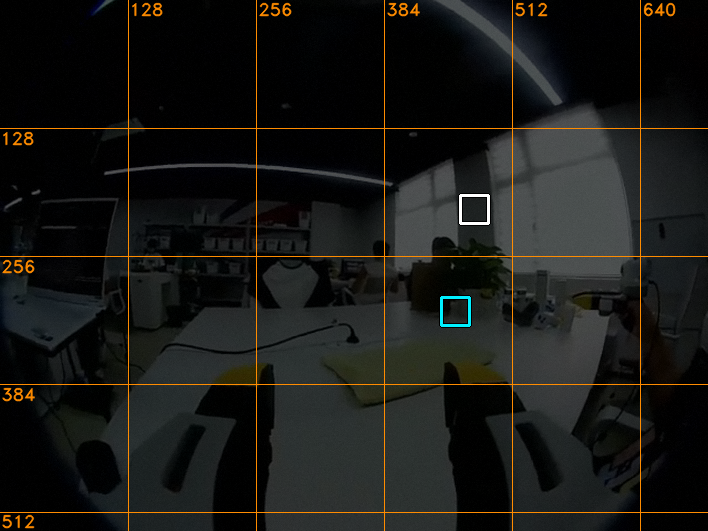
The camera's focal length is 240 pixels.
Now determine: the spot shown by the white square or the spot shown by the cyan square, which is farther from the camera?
spot shown by the white square
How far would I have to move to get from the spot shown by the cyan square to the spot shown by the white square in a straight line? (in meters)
2.24
